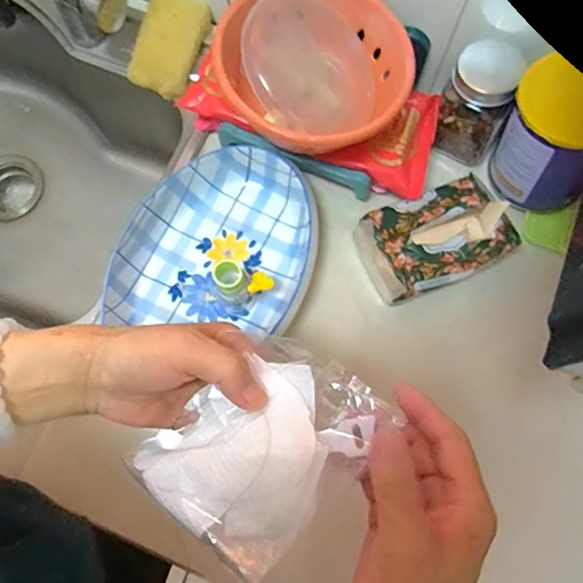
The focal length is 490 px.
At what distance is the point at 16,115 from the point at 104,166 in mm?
183

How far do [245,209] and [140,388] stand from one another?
29.1 cm

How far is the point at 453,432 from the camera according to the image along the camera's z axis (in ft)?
0.857

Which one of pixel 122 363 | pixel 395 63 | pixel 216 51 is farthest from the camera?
pixel 395 63

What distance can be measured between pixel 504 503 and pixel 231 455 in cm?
33.2

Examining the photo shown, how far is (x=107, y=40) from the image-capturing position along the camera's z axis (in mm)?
592

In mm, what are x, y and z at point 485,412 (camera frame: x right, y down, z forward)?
(189, 117, 477)

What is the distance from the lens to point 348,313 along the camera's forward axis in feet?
1.641

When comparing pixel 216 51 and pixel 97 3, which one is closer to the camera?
pixel 216 51

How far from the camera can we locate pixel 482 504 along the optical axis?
0.804 ft

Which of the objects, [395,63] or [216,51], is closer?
[216,51]

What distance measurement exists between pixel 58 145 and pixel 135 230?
501 millimetres

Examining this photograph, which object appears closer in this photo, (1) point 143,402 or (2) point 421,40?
(1) point 143,402

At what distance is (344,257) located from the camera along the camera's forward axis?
0.510m

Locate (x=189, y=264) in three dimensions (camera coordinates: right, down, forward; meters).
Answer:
(-0.106, -0.029, 0.510)

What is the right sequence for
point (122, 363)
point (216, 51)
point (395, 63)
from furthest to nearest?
1. point (395, 63)
2. point (216, 51)
3. point (122, 363)

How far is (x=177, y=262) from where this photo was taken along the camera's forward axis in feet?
1.676

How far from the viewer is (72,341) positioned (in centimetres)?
27.5

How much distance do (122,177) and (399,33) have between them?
518 millimetres

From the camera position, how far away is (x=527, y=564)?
18.32 inches

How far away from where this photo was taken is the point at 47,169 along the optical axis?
2.852 ft

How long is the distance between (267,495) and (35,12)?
664 millimetres

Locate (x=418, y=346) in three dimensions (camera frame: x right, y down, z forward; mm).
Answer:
(127, 54, 490)
